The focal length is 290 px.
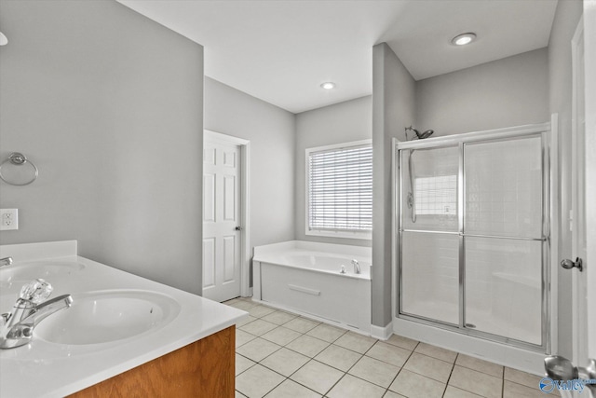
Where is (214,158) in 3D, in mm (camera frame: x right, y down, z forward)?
(-1021, -490, 3602)

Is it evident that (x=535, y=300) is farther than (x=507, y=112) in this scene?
No

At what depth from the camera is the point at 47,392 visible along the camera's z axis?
1.81 feet

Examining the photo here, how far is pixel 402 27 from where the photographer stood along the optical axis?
8.14ft

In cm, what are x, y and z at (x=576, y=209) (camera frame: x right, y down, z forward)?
(153, 6, 162)

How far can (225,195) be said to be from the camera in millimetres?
3748

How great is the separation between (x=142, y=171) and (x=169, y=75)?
840 millimetres

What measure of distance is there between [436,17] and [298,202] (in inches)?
114

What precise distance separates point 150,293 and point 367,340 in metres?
2.14

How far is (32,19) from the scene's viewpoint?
66.1 inches

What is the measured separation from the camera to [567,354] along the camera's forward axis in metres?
1.86

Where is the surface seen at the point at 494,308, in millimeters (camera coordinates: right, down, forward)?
(1613, 900, 2408)

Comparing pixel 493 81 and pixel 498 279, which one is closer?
pixel 498 279

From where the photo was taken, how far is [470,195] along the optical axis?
2541 millimetres

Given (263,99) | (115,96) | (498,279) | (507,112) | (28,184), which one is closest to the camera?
(28,184)

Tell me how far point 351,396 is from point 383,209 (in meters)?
1.51

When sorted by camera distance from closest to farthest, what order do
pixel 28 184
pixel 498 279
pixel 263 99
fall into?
1. pixel 28 184
2. pixel 498 279
3. pixel 263 99

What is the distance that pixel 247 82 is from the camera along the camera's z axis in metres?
3.52

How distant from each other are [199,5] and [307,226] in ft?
10.1

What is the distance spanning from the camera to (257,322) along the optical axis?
10.0ft

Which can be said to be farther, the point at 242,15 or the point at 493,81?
the point at 493,81

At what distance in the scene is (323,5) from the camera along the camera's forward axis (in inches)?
86.0

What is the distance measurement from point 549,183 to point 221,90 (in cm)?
332
